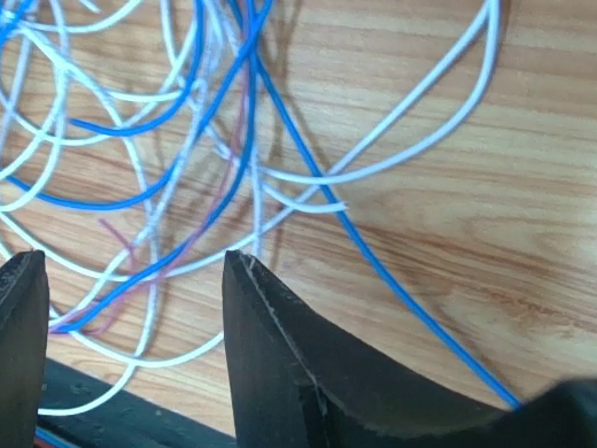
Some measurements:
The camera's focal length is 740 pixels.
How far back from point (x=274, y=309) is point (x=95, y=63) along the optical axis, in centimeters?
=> 9 cm
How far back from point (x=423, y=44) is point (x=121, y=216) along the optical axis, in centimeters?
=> 3 cm
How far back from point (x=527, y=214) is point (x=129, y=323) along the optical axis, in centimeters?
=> 4 cm
